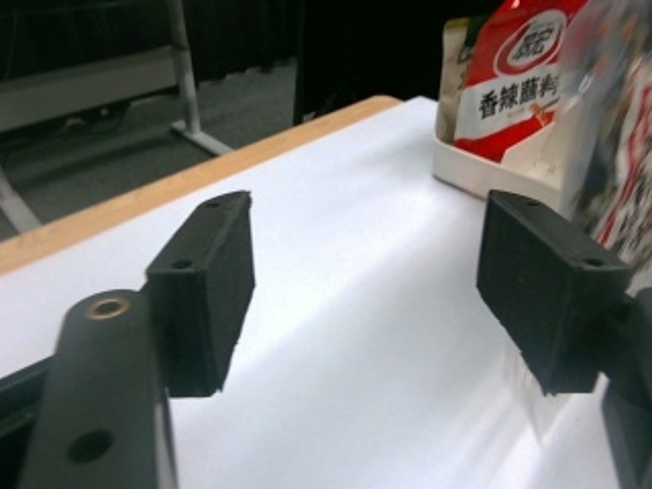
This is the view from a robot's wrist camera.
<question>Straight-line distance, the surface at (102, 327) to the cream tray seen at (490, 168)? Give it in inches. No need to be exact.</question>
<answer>Approximately 18 inches</answer>
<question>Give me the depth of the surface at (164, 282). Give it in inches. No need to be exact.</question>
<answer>Approximately 3 inches</answer>
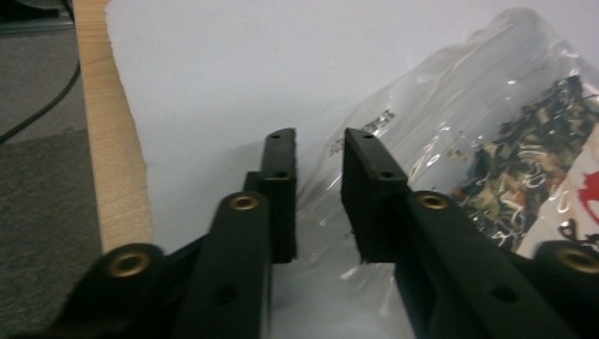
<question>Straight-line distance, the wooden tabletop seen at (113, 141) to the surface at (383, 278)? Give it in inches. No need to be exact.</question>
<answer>Approximately 4 inches</answer>
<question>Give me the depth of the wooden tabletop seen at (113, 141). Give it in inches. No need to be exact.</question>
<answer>Approximately 4 inches</answer>
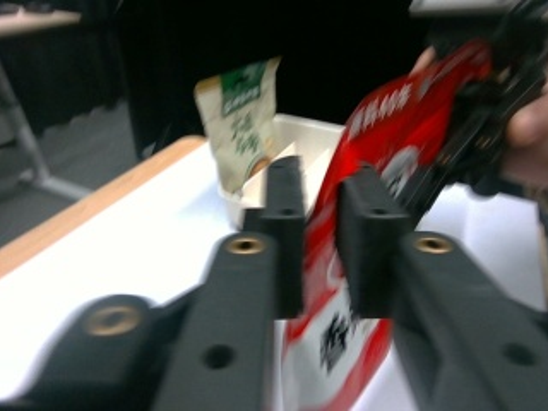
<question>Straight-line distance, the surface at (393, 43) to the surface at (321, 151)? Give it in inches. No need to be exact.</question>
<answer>Approximately 22 inches</answer>
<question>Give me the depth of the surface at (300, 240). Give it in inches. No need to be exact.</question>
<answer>Approximately 3 inches</answer>
